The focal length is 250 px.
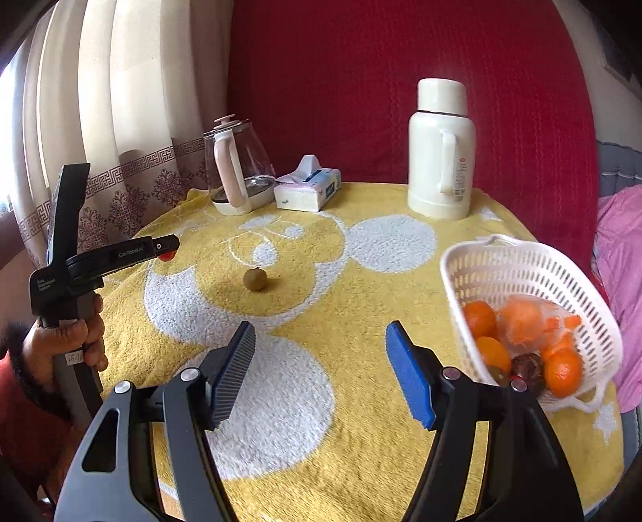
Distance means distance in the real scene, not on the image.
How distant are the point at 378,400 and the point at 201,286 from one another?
25.5cm

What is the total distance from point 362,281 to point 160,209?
80.2 cm

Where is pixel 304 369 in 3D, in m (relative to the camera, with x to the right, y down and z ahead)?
(-0.012, 0.089, 0.194)

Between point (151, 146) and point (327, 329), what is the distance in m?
0.85

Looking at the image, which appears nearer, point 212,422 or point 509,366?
point 212,422

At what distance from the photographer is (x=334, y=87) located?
2.607 feet

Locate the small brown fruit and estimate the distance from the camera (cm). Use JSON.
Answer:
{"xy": [255, 279], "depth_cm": 27.7}

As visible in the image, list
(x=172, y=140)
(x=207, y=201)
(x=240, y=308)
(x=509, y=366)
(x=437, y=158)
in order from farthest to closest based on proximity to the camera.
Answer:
(x=172, y=140) → (x=207, y=201) → (x=437, y=158) → (x=240, y=308) → (x=509, y=366)

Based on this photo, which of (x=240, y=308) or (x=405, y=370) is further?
(x=240, y=308)

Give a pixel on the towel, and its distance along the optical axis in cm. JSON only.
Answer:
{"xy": [321, 442], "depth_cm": 13.9}

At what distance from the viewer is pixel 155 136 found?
0.63 metres

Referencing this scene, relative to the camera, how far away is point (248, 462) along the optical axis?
0.13 m

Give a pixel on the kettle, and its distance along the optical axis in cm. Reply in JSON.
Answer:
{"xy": [237, 169], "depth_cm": 40.8}

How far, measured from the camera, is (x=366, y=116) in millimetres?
806

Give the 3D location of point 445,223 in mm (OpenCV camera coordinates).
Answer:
(208, -64, 360)

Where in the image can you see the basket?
(534, 281)

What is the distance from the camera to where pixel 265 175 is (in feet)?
1.64

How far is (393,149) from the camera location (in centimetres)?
82.0

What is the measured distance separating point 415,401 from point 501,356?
4.82 inches

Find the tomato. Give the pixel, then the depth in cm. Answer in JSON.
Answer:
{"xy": [167, 255], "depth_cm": 24.2}

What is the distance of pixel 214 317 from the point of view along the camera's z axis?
0.25m

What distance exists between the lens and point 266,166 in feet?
1.62
